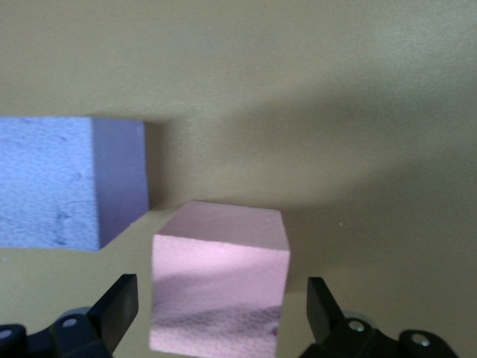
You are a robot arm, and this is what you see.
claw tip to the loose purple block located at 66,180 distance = 3.9 inches
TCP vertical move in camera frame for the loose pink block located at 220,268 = Up
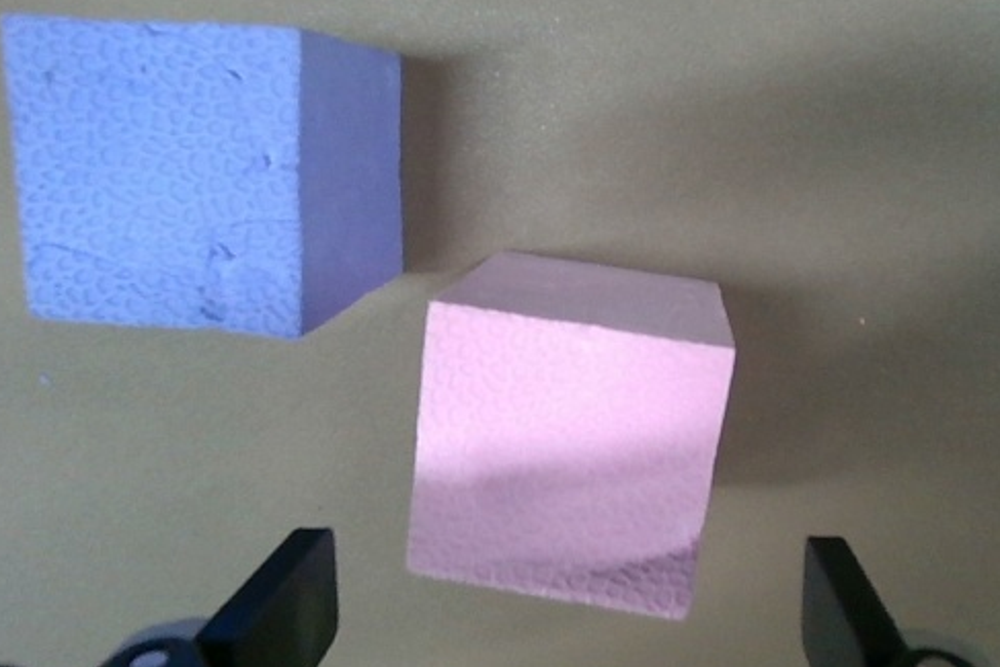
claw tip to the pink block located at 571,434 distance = 1.3 inches
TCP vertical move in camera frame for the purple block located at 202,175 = Up
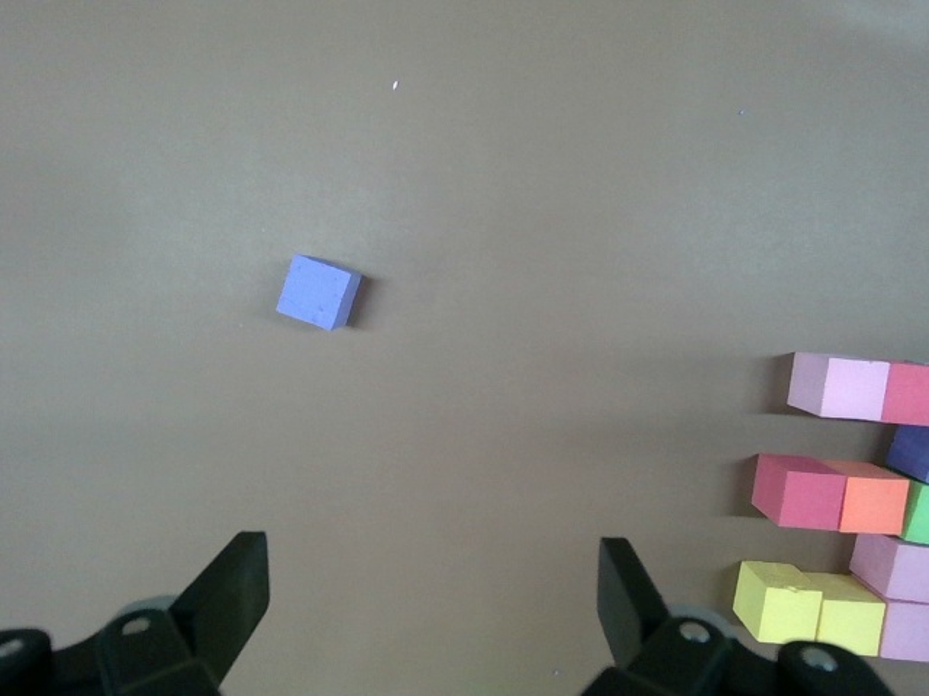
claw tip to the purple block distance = 17.0 inches
